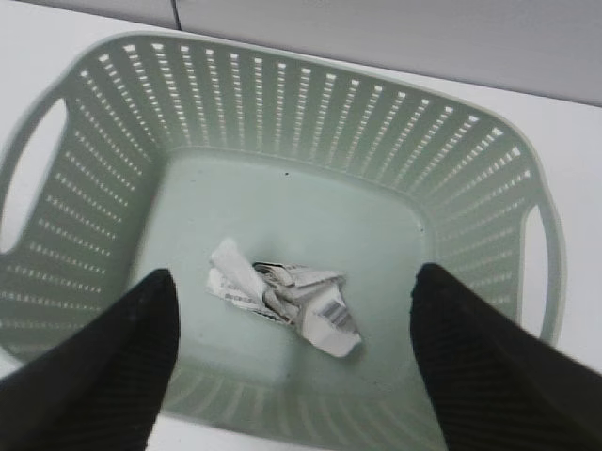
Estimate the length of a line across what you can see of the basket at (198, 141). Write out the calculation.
Real size ~ 15.5 cm
Opposite edges: (239, 430), (320, 60)
Size in the image = sqrt((320 - 239)**2 + (430 - 60)**2) = 379 px
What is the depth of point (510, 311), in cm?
18.6
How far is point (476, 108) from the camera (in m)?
0.193
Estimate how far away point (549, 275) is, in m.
0.265
